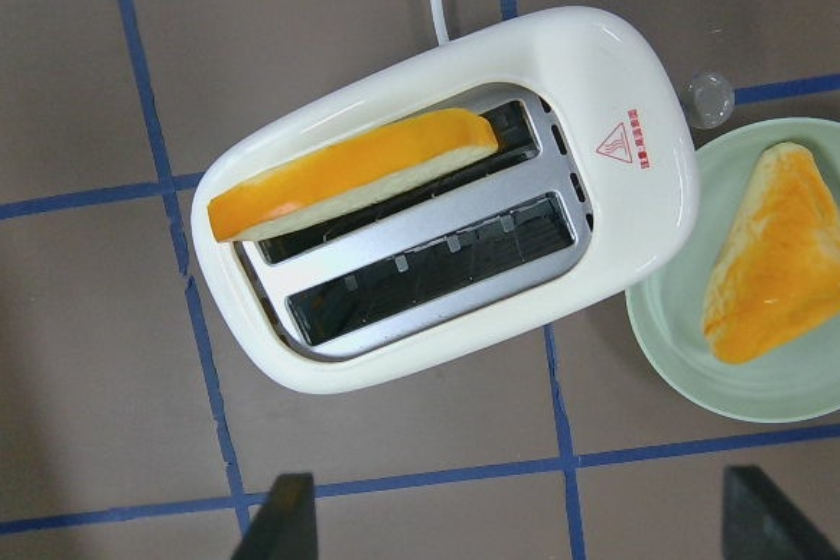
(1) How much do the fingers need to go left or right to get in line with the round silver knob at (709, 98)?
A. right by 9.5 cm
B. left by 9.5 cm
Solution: A
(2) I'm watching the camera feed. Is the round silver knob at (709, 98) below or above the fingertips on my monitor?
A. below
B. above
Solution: B
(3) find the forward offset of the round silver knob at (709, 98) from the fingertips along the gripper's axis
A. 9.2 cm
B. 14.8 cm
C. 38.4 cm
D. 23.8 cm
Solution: B
